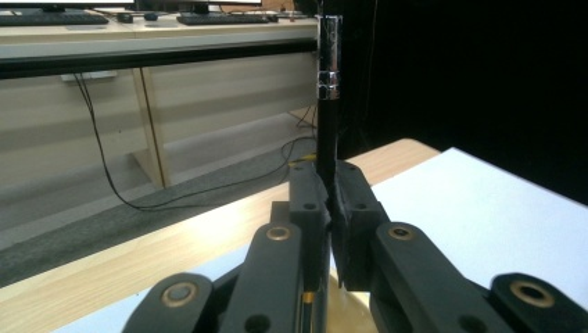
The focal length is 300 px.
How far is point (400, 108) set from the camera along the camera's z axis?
1.35 metres

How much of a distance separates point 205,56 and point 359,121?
2.862 feet

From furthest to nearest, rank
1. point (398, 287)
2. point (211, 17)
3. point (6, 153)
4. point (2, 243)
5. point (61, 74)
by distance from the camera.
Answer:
point (211, 17) → point (2, 243) → point (6, 153) → point (61, 74) → point (398, 287)

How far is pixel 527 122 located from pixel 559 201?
1.898ft

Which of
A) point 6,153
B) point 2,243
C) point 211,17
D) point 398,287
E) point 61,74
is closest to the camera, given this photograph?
point 398,287

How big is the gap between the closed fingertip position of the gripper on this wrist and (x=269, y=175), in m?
1.61

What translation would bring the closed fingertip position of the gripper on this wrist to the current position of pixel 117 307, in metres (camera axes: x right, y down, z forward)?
(-0.177, 0.125, 0.167)

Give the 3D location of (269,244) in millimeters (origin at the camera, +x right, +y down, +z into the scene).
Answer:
(-6, 17, 67)

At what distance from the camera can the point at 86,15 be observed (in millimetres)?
1212

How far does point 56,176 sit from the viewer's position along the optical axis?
141.2 cm

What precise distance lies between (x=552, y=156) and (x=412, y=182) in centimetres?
70.3

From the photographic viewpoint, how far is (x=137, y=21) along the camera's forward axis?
1272 mm

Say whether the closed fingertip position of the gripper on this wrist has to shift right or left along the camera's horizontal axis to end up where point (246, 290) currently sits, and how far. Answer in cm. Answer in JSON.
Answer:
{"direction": "left", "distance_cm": 1.8}

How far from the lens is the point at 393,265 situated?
0.06m

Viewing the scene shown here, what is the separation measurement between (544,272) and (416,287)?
0.42 metres

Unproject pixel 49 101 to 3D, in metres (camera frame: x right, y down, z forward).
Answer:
(-0.854, -0.224, 1.037)

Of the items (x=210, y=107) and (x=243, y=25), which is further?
(x=210, y=107)

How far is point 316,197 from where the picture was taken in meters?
0.08

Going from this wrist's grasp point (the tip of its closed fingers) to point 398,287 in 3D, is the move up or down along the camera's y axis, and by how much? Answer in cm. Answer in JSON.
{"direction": "down", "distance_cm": 1.7}

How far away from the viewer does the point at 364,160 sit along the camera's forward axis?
1.925 feet

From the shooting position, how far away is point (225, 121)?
5.125 ft

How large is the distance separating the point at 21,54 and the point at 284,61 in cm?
113.1

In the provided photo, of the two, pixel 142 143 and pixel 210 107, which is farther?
pixel 210 107

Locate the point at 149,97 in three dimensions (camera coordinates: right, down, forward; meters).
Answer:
(-0.613, -0.288, 1.261)

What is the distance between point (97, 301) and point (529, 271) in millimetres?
482

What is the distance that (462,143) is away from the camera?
1.14 m

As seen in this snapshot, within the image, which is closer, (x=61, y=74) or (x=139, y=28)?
(x=61, y=74)
